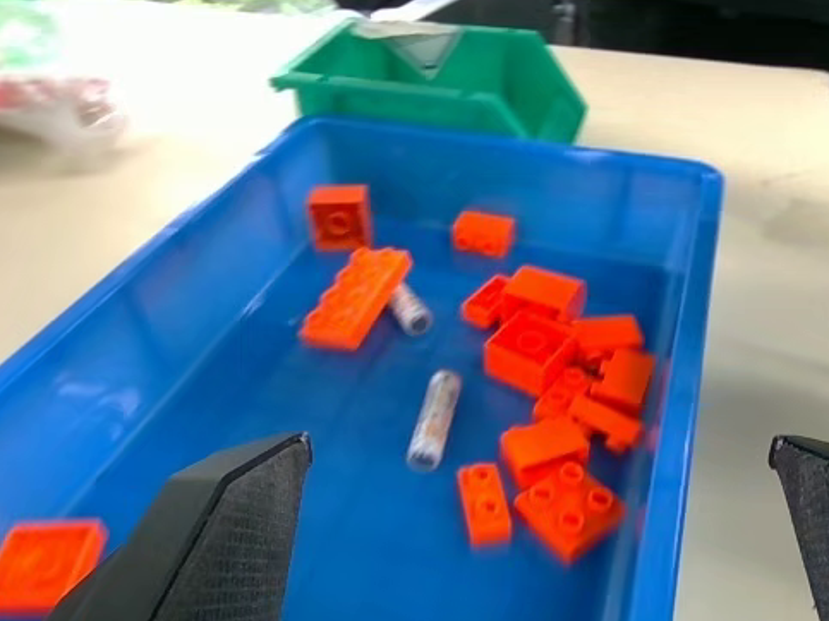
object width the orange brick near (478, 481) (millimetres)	14
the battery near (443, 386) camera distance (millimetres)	271
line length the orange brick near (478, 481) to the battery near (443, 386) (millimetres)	49
